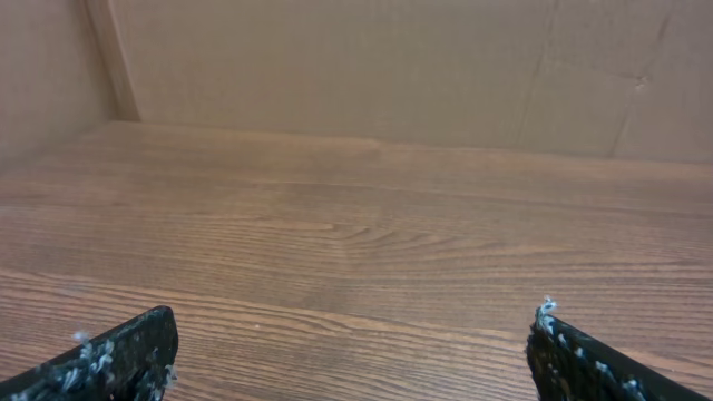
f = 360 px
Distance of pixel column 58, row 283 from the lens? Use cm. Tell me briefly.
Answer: 32.4 cm, roughly.
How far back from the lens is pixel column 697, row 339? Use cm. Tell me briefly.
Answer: I'd estimate 28.3 cm.
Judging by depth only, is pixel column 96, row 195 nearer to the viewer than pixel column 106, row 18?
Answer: yes
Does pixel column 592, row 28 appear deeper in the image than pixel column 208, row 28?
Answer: no
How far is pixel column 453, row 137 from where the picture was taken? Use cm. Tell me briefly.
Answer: About 59.8 cm from the camera.
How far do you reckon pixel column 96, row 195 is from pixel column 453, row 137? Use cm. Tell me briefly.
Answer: About 51.9 cm.
